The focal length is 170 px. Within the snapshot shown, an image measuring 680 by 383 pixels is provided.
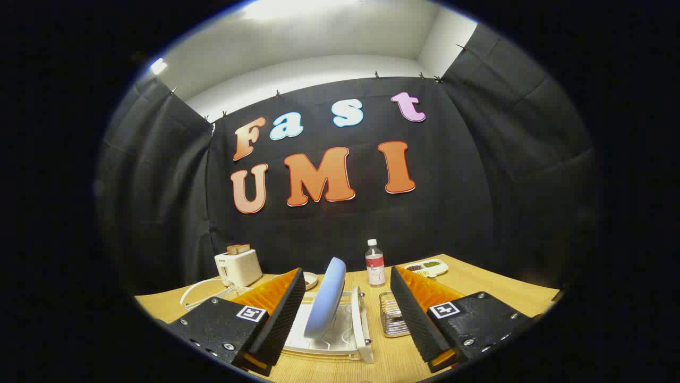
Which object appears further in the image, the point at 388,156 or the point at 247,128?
the point at 247,128

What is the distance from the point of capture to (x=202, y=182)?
85.6 centimetres

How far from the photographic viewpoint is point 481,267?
0.698 m

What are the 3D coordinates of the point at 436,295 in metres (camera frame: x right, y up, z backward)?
(0.056, -0.068, -0.079)

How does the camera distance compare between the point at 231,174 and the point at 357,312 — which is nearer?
the point at 357,312

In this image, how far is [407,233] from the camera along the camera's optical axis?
2.555 feet

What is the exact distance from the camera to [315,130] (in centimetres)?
90.9

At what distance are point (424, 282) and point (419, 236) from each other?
0.752 meters

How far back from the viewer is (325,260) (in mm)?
794

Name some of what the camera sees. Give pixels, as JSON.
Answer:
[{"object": "pale blue plate", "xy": [326, 303]}, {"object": "wire basket", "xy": [392, 315]}, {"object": "white dish rack", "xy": [361, 330]}]

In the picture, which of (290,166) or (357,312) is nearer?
(357,312)

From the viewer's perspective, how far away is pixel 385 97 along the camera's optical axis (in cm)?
91.3

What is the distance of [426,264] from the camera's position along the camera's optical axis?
55.8 centimetres

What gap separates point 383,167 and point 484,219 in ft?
2.231

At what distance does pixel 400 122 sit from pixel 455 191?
1.771 ft

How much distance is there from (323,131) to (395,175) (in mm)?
483

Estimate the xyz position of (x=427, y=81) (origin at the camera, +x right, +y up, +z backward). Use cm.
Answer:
(63.6, 103.5, -91.9)

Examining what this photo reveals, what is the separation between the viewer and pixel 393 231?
787 mm
